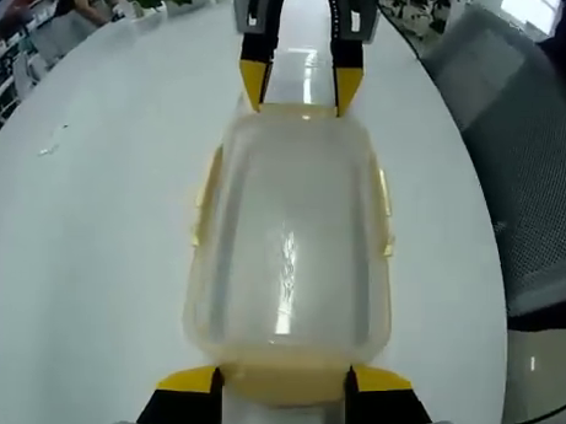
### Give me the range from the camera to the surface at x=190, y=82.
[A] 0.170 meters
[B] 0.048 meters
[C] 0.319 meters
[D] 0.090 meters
[C] 0.319 meters

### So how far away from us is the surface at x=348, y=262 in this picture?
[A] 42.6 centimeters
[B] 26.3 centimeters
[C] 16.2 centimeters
[C] 16.2 centimeters

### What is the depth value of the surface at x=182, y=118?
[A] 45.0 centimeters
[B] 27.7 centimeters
[B] 27.7 centimeters

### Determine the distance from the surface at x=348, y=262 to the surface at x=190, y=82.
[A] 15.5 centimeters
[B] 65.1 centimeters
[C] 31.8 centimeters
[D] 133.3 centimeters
[C] 31.8 centimeters

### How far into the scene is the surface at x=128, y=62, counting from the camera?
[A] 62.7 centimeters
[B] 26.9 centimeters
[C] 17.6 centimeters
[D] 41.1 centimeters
[D] 41.1 centimeters

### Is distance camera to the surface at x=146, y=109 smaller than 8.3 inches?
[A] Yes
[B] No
[B] No

